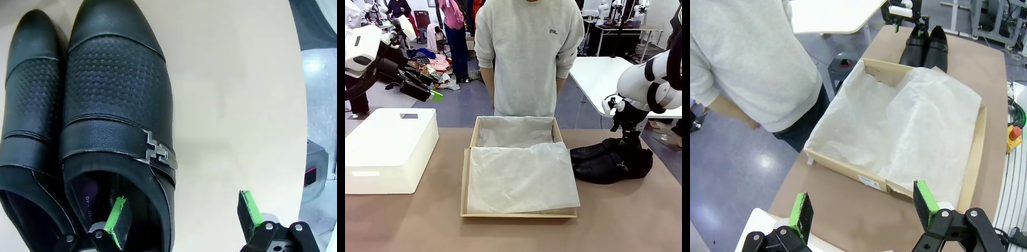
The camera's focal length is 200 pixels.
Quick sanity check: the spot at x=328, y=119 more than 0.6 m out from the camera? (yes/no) Yes
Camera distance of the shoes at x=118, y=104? 0.133 m
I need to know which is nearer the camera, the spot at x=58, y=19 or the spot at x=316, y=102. The spot at x=58, y=19
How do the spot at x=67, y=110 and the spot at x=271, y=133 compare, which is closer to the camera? The spot at x=67, y=110
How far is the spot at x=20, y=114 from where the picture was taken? 0.128 m
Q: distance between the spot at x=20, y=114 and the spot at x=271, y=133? 0.247 m
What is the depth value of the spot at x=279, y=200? 0.222 m
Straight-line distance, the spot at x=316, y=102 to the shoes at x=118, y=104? 1.429 m
